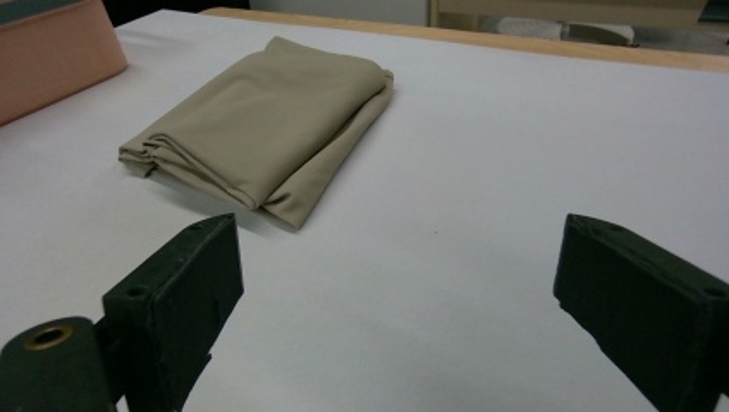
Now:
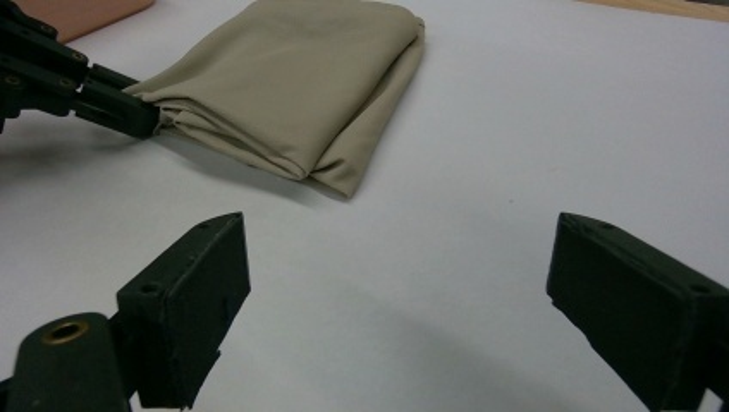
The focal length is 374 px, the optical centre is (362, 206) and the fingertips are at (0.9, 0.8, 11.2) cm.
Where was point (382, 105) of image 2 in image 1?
[339, 146]
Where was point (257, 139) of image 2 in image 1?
[217, 173]
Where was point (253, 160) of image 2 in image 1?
[215, 192]
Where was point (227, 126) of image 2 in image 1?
[195, 160]
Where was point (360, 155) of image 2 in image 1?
[308, 190]
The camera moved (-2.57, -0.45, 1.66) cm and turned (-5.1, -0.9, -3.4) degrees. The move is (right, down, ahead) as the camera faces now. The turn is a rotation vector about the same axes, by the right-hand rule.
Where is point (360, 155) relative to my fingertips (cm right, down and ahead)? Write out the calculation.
Match in image 1: (308, 190)
Lens distortion: small
With the camera's turn undone = (308, 190) rotated by (5.1, 0.9, 3.4) degrees = (316, 153)
Disparity in x = 316 - 360 = -44 px
Pixels from centre = 316 - 362 = -46 px
Depth = (focal length · move right - pixels from centre · move ahead) / disparity = (374 · (-2.57) - (-46) · 1.66) / (-44) = (-961.18 - (-76.36)) / (-44) = -884.82 / (-44) = 20.1 cm
Right of the camera = (x - centre x) · depth / focal length = (360 - 362) · 20.1 / 374 = -0.1 cm
Down from the camera = (y - centre y) · depth / focal length = (155 - 206) · 20.1 / 374 = -2.7 cm
From the fingertips = (right, down, depth) - fingertips = (-0.1, -2.7, 20.1) - (0.9, 0.8, 11.2) = (-1.0, -3.5, 8.9) cm
Is that point where the fingertips would close? no
